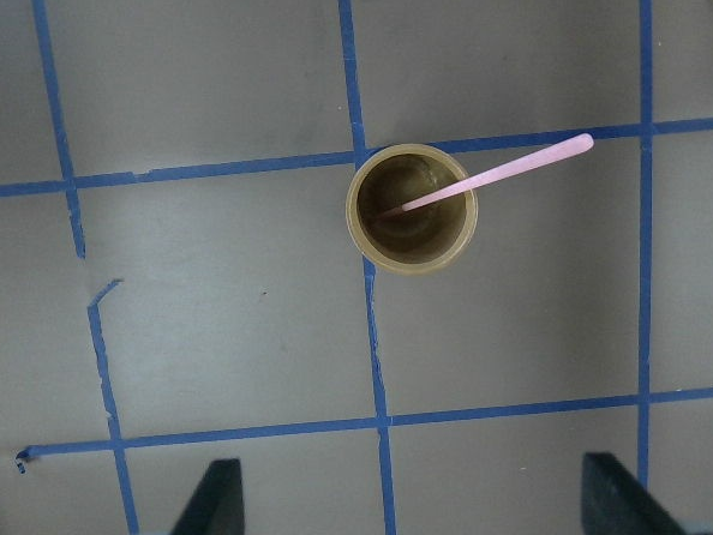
[request] What depth would a depth sensor at the camera report for the spot at x=396, y=114?
a) 0.454m
b) 0.253m
[reply] a)
[request] Which one is more in the foreground, the spot at x=419, y=211 or the spot at x=436, y=524?
a) the spot at x=436, y=524
b) the spot at x=419, y=211
[reply] b)
[request] i need the depth for the spot at x=353, y=458
a) 0.514m
b) 0.282m
[reply] a)
[request] Compute the depth of the spot at x=191, y=532 in camera coordinates.
a) 0.111m
b) 0.034m
c) 0.061m
d) 0.202m
[reply] a)
[request] depth from camera for the spot at x=391, y=211
a) 0.273m
b) 0.115m
c) 0.421m
d) 0.177m
[reply] c)
